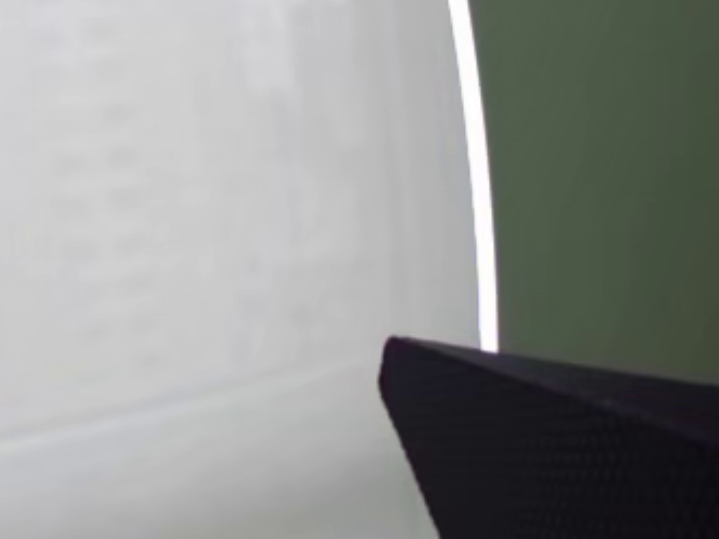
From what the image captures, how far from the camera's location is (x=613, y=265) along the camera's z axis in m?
0.905

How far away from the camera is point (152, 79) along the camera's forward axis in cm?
59.3

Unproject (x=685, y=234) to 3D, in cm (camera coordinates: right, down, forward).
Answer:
(46.3, -3.3, 97.6)

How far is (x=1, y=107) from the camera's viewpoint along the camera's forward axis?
53.3 centimetres

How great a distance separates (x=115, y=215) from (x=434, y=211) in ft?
1.062

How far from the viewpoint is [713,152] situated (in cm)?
99.2

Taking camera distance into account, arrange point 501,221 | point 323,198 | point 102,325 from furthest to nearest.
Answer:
point 501,221 > point 323,198 > point 102,325

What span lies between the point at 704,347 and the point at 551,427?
1.100 metres

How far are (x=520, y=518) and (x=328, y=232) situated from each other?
62.3 centimetres

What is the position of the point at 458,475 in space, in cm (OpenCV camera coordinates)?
(1.4, 2.7, 9.5)

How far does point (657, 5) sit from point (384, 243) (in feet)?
1.713

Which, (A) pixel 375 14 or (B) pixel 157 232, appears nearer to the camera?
(B) pixel 157 232

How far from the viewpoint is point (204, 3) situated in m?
0.606

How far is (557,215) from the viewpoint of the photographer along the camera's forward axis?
0.845 metres

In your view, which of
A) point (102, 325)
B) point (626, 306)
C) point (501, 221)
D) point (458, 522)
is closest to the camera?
point (458, 522)

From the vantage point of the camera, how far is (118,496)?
636 millimetres

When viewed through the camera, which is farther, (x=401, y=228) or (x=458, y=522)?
(x=401, y=228)

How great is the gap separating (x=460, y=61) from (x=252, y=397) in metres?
0.394

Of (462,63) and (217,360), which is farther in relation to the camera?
(462,63)

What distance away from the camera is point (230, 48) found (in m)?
0.623

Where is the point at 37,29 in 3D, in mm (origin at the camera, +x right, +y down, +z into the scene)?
(-256, -194, 538)

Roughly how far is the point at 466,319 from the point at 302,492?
248 mm

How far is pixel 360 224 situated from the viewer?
71.7 cm
